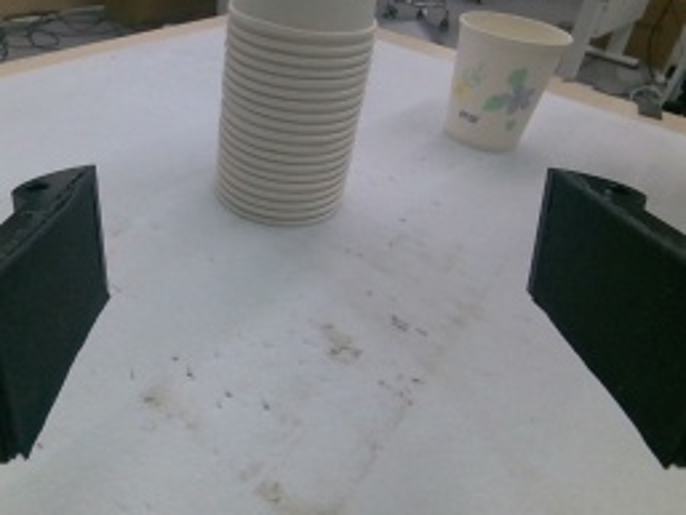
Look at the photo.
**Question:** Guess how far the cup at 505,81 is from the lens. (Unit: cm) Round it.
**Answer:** approx. 37 cm

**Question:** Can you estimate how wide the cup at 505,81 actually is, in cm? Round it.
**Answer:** approx. 6 cm

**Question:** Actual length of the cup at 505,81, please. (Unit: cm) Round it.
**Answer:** approx. 10 cm

